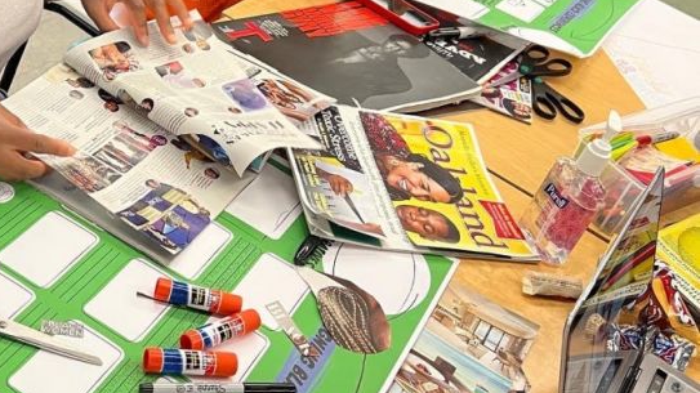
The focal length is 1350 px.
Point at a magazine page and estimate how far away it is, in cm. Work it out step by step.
Position in the image: (200, 93)
Edge pixels: (71, 47), (313, 144)
Span in pixels = sqrt((313 - 71)^2 + (144 - 47)^2) = 261 px
Actual span ≈ 27.4 cm
Distance = focal length * actual span / span in pixels = 1350 * 27.4 / 261 = 141.7 cm
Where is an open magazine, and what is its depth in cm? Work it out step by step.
Position in the image: (164, 129)
Edge pixels: (12, 111), (326, 106)
Span in pixels = sqrt((326 - 12)^2 + (111 - 106)^2) = 314 px
Actual span ≈ 31.8 cm
Distance = focal length * actual span / span in pixels = 1350 * 31.8 / 314 = 136.7 cm
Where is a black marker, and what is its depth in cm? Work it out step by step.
Position in the image: (222, 391)
Edge pixels: (138, 388), (297, 392)
Span in pixels = sqrt((297 - 138)^2 + (392 - 388)^2) = 159 px
Actual span ≈ 13.2 cm
Distance = focal length * actual span / span in pixels = 1350 * 13.2 / 159 = 112.1 cm
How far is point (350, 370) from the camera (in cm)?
118.6
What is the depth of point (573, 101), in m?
1.72
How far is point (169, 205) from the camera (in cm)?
128.6
